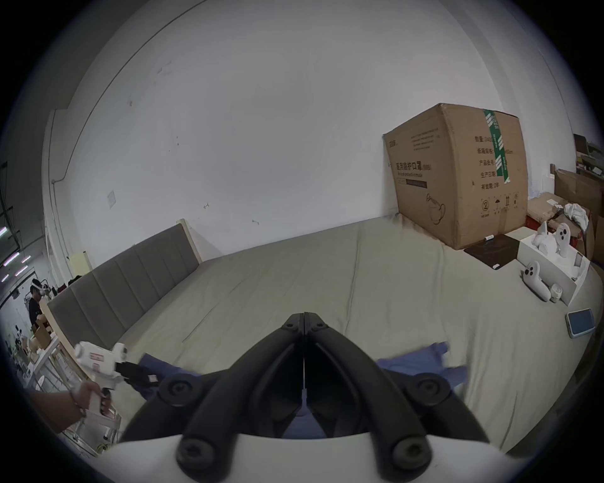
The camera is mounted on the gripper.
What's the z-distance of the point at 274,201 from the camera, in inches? 43 inches
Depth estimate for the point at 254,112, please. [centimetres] 90 centimetres
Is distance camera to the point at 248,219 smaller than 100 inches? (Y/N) Y
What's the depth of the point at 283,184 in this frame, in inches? 42 inches
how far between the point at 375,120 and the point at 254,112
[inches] 29 inches
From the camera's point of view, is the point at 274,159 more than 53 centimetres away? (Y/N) Y
